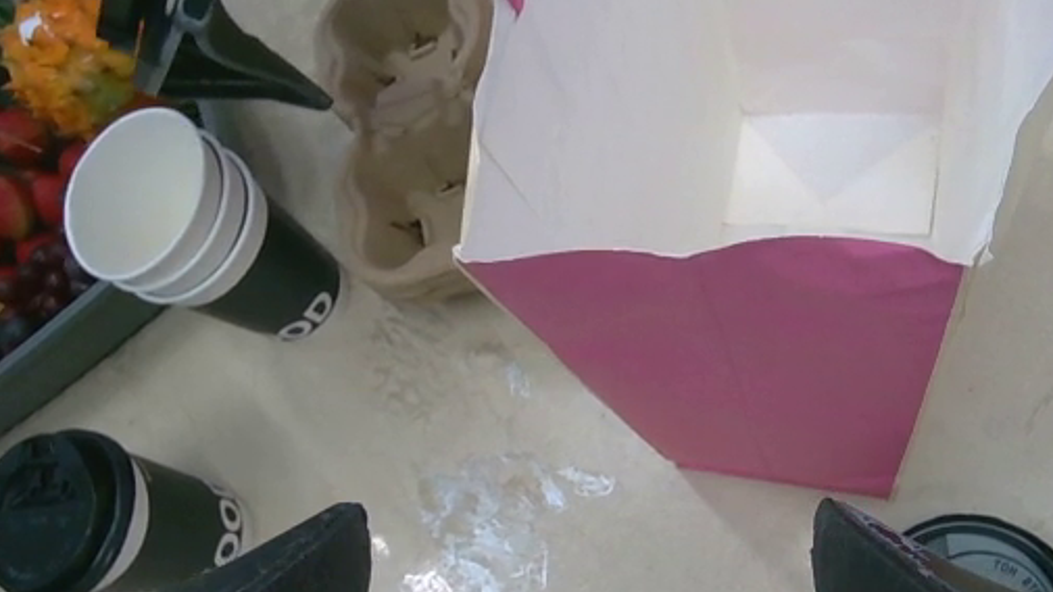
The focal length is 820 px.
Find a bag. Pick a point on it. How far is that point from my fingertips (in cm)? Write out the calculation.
Where the fingertips would meet: at (588, 520), depth ≈ 14.9 cm
Bag: at (757, 121), depth ≈ 46.5 cm
Forward = object depth − fingertip depth = 46.5 − 14.9 = 31.6 cm
Right of the fingertips ≈ 9.3 cm
Down from the fingertips ≈ -18.8 cm
Total distance = √(forward² + right² + down²) = √(31.6² + 9.3² + (-18.8)²) = 37.9 cm
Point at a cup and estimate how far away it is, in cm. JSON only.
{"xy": [86, 518], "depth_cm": 38.4}
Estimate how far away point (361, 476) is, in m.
0.484
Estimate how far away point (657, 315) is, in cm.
20.3
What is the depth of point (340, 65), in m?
0.478
